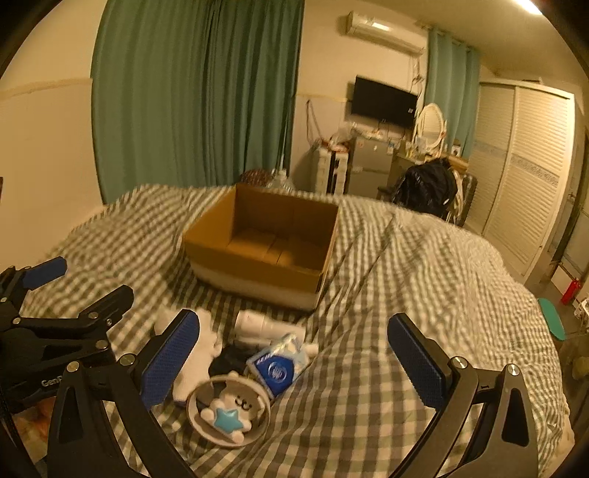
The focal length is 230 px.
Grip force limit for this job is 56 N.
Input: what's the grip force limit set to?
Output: The grip force limit is 56 N.
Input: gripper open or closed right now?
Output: It's open.
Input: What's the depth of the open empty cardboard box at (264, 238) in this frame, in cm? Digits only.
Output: 49.5
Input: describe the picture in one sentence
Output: Black gripper jaws reach over a bed with a checked cover, where an open cardboard box sits behind a small pile of items including a blue and white pack and a plush toy with a blue star.
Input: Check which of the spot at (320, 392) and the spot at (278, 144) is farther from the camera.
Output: spot at (278, 144)
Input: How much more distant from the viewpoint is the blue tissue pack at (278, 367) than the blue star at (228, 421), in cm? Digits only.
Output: 6.7
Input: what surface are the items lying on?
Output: They're on a bed with a checked cover.
